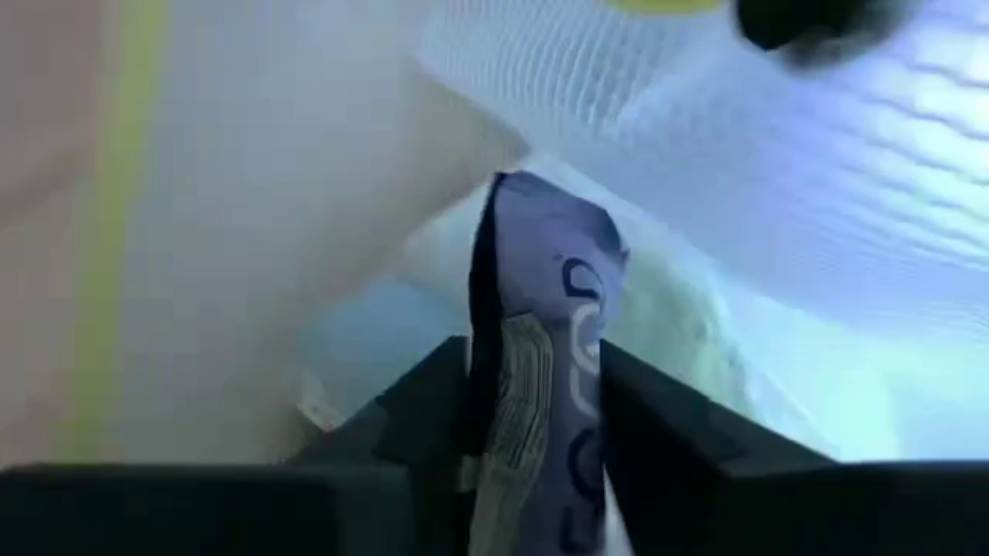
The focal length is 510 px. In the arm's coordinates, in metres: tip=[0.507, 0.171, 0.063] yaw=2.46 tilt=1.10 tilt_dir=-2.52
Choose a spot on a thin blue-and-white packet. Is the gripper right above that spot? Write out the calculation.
Thin blue-and-white packet: pixel (540, 371)
Where the gripper would land: (542, 365)
Gap right in the image ≈ -0.011 m
Gap up in the image ≈ -0.013 m
Image right, in the arm's axes = (cos(yaw), sin(yaw)) = (cos(2.46), sin(2.46)) = (-0.777, 0.630)
Image up, in the arm's axes = (-sin(yaw), cos(yaw)) = (-0.630, -0.777)
Move = gap right × image right + gap up × image up = -0.011 × (-0.777, 0.630) + (-0.013) × (-0.630, -0.777) = (0.017, 0.003) m
Target = tip + move = (0.507, 0.171) + (0.017, 0.003) = (0.524, 0.174) m
Distance to move = √(0.017² + 0.003²) = 0.017 m
Lined up (within 0.02 m)? 0.017 < 0.02, so yes
